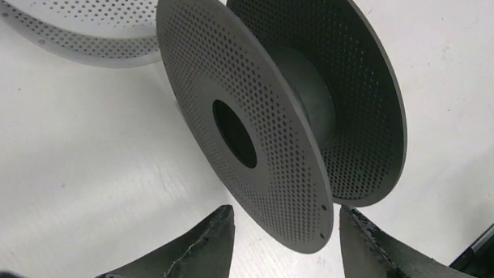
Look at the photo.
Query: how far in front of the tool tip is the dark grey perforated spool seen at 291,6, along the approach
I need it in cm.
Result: About 13.7 cm.
